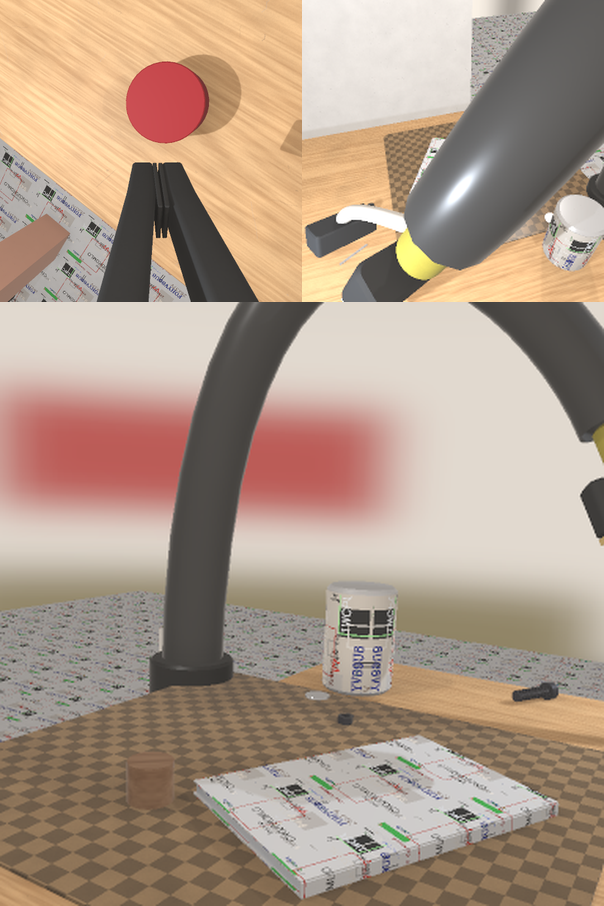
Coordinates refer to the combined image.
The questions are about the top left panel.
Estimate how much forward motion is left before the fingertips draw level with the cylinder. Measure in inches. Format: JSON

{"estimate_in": 2.5}

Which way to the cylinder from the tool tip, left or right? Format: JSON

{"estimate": "right"}

